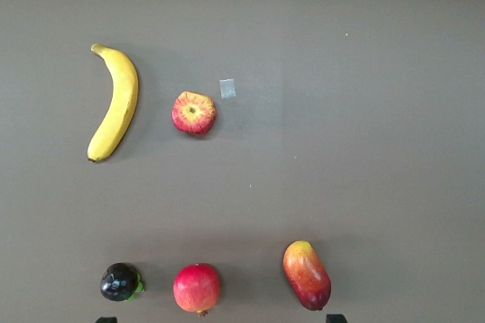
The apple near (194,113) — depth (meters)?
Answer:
0.540m
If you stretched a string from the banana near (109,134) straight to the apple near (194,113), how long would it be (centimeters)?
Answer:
14.8cm
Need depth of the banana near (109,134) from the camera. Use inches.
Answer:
22.5in
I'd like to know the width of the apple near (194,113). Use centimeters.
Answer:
6.8cm
